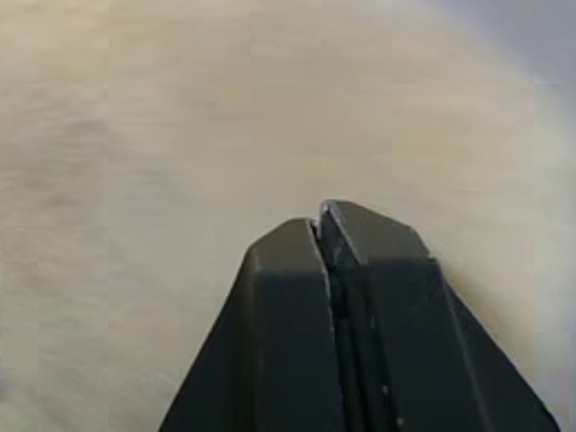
1. depth of the point at (346, 424)
Answer in centimeters.
6.6 cm.
2. Along the viewing direction, how far away is the point at (127, 94)? Answer in centimeters.
12.7 cm.
3. Depth estimate for the point at (492, 162), please. Answer in centimeters.
11.8 cm.
4. Checking: how far is the point at (138, 45) from my camera right now? Answer in centimeters.
13.3 cm.
5. Hey, which is nearer the camera, the point at (408, 422) or the point at (14, 191)?
The point at (408, 422).
